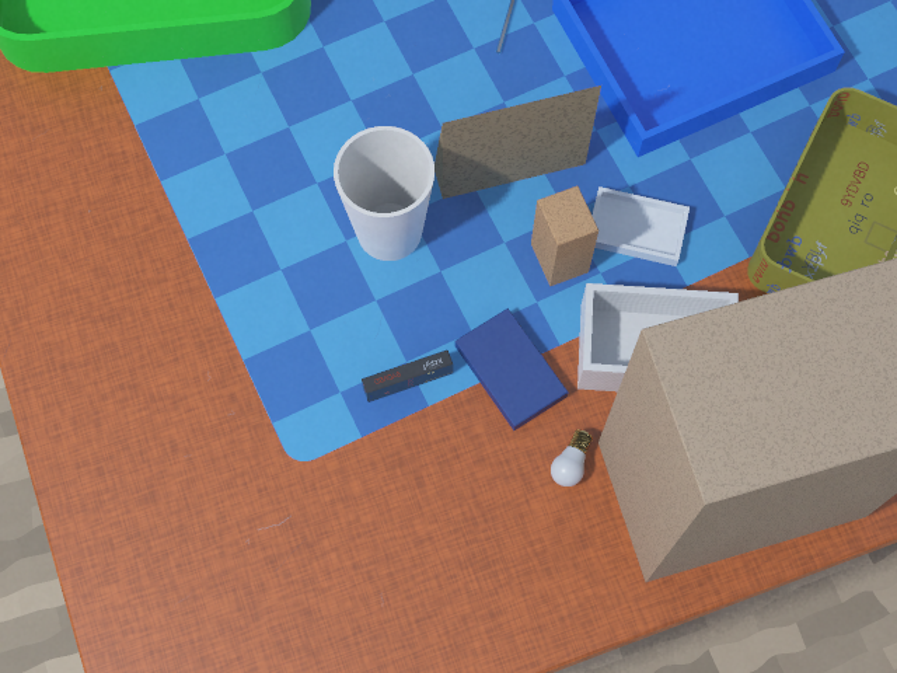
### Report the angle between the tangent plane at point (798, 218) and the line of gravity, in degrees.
90

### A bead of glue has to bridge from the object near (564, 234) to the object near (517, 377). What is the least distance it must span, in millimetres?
38

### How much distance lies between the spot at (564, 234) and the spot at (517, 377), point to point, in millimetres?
108

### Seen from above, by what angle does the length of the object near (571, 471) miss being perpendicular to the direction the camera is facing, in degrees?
64

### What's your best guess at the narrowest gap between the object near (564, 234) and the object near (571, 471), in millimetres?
113

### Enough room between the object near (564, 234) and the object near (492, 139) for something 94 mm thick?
No.

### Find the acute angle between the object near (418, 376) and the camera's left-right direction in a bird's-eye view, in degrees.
20

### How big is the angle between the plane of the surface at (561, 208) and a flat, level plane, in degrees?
0

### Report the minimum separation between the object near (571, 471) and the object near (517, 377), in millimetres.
25

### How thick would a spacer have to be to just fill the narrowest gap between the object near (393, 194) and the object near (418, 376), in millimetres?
83

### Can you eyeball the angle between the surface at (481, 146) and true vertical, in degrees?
0

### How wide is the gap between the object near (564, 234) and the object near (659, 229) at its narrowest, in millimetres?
6

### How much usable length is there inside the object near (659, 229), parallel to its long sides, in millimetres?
62

